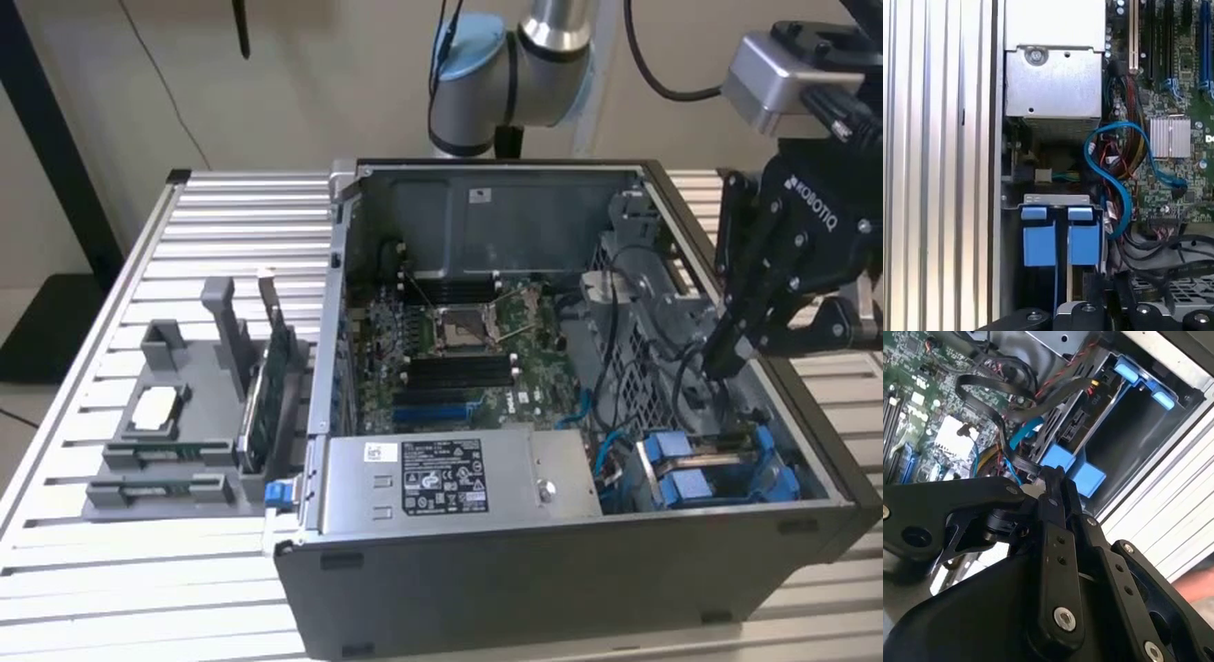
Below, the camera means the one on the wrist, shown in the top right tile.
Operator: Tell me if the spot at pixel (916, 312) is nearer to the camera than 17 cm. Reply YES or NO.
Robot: NO.
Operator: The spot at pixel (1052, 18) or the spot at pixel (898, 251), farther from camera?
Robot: The spot at pixel (898, 251).
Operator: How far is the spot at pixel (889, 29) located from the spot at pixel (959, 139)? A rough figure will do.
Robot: About 15 cm.
